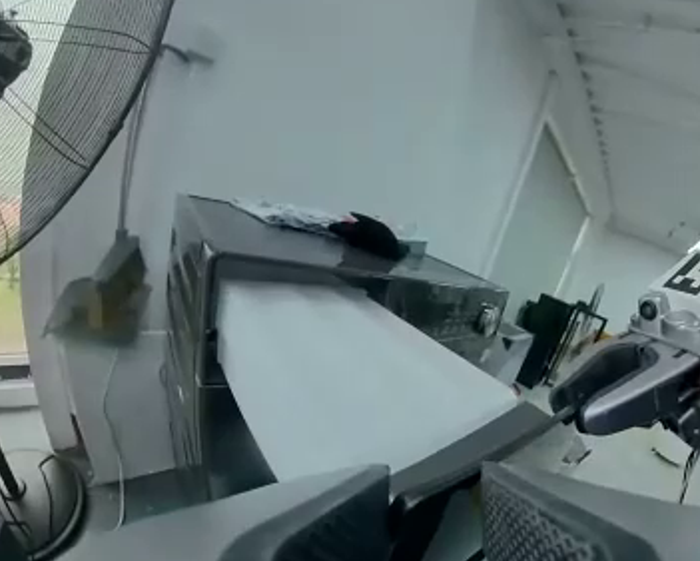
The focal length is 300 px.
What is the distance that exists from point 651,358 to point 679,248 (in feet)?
20.722

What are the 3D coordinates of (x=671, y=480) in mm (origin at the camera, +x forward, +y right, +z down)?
(1349, 2790, 1799)

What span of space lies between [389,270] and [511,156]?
6.901 ft

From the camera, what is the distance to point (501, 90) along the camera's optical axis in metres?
1.603

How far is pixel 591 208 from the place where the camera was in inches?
154.56

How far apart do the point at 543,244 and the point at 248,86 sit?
3525 mm

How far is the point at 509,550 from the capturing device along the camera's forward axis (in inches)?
2.82

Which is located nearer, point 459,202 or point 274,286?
point 274,286

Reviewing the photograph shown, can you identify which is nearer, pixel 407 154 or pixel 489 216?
pixel 407 154

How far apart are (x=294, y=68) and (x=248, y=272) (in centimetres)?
92.7

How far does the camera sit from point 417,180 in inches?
57.83

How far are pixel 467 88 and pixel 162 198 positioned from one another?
4.941ft

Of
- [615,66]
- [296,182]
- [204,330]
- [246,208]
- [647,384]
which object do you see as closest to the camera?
[647,384]

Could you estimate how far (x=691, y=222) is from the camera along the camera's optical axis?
2.822 meters

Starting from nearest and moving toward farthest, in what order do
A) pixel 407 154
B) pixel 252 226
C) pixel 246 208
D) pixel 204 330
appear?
1. pixel 204 330
2. pixel 252 226
3. pixel 246 208
4. pixel 407 154

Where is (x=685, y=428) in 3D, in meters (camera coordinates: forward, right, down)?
(0.126, 0.258, 0.115)

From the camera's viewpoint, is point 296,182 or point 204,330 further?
point 296,182

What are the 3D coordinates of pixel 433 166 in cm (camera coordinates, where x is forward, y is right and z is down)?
(150.0, 41.2, -60.3)

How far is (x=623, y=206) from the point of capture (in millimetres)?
3974

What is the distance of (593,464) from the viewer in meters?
1.577

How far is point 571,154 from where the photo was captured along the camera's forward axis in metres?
2.759

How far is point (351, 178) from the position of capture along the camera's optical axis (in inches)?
48.53

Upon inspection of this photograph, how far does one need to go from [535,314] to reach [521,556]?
12.882 feet
